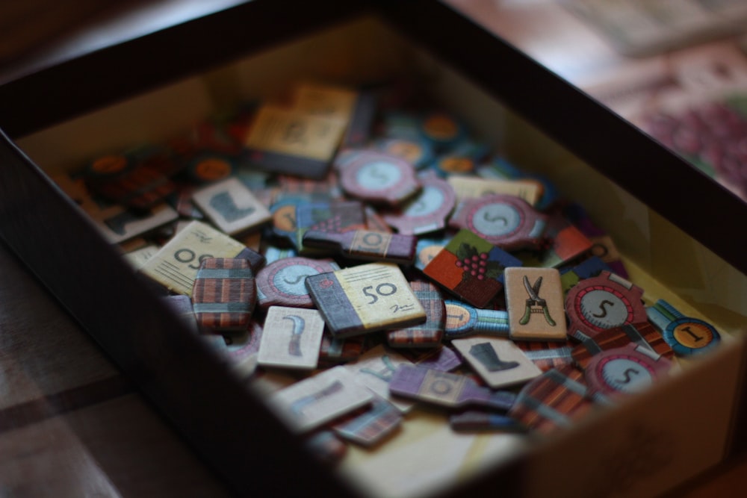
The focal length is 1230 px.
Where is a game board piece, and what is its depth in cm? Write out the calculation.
Location: (446, 389)
Opposite edges: (392, 378), (513, 401)
Apparent span = √((513 − 392)² + (401 − 378)²) = 123 px
Actual span ≈ 3.1 cm
Distance = focal length × actual span / apparent span = 1230 × 3.1 / 123 = 31.0 cm
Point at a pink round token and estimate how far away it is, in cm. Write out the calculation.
Location: (501, 221)
Opposite edges: (457, 210), (544, 231)
Apparent span = √((544 − 457)² + (231 − 210)²) = 89 px
Actual span ≈ 2.6 cm
Distance = focal length × actual span / apparent span = 1230 × 2.6 / 89 = 35.9 cm
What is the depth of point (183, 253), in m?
0.349
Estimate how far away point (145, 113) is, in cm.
39.3
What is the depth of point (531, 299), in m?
0.336
